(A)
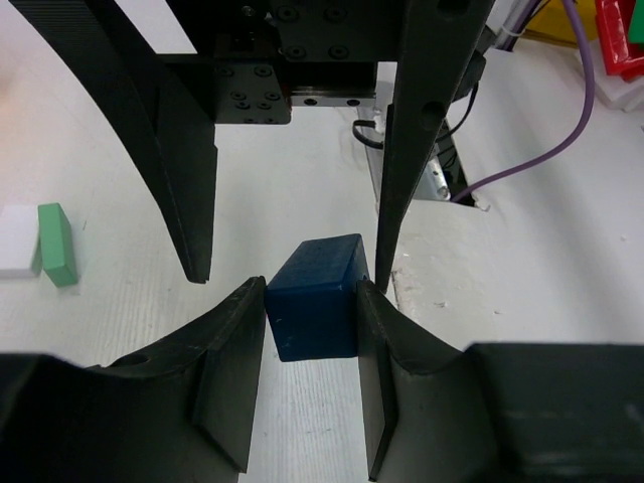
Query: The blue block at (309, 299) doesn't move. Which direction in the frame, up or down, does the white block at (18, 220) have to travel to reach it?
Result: Down.
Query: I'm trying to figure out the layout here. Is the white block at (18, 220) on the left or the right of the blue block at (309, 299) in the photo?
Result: Left.
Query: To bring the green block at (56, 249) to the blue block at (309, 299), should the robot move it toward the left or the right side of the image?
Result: Right.
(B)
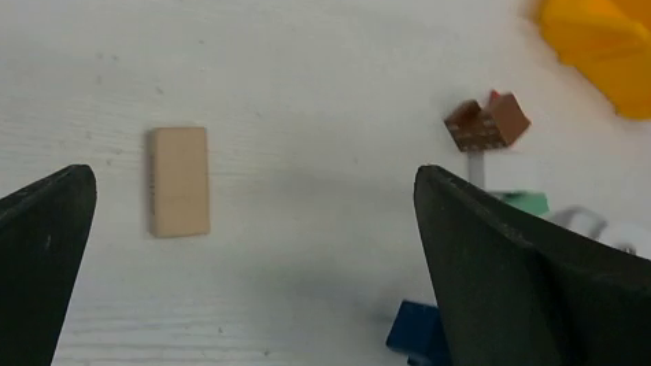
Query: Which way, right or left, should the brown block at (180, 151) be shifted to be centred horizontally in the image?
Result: Right.
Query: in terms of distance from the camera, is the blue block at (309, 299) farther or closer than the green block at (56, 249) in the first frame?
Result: Closer.
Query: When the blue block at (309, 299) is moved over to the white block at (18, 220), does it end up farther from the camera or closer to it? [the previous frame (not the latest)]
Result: Farther.
